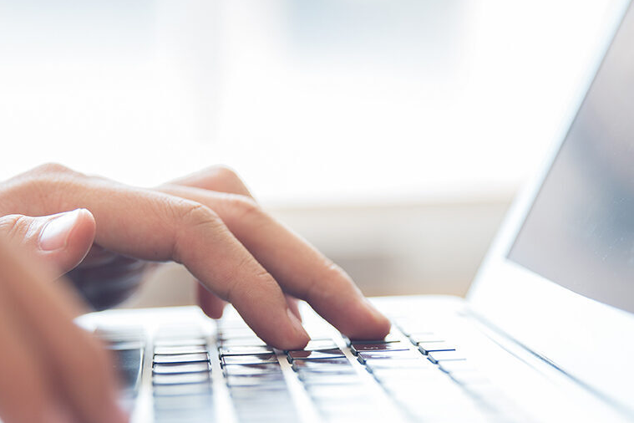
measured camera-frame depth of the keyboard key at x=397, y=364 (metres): 0.261
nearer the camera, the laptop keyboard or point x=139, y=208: laptop keyboard
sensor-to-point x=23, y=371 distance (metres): 0.184
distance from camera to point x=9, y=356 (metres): 0.184
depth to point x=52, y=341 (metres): 0.193
